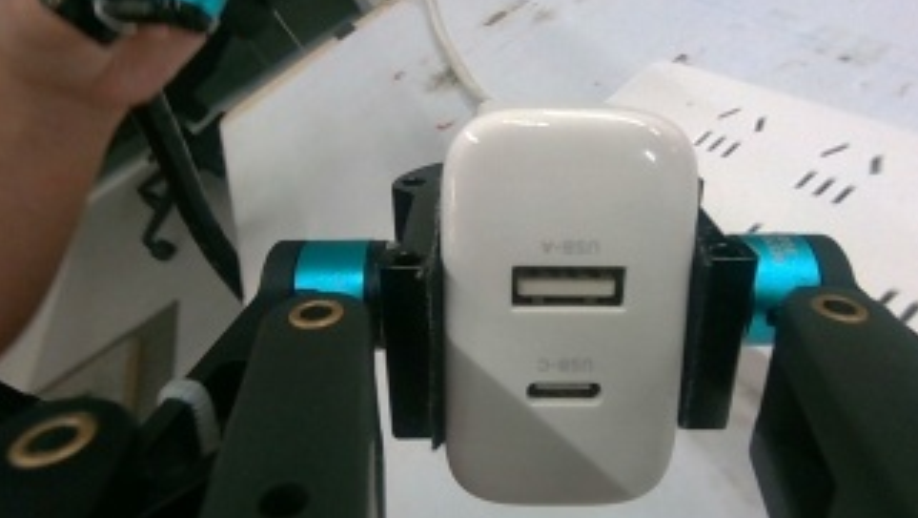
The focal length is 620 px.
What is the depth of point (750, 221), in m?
0.187
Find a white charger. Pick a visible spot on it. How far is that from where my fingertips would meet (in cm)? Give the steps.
Where the fingertips would meet: pixel (539, 293), depth ~ 11.2 cm
White charger: pixel (570, 181), depth ~ 8.5 cm
Ahead = object depth - fingertip depth = 8.5 - 11.2 = -2.7 cm
Right of the fingertips ~ 0.2 cm
Down from the fingertips ~ -1.7 cm
Straight-line distance = sqrt(ahead**2 + right**2 + down**2) = sqrt((-2.7)**2 + 0.2**2 + (-1.7)**2) = 3.2 cm
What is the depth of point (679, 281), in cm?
8.7
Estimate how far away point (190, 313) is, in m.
1.678
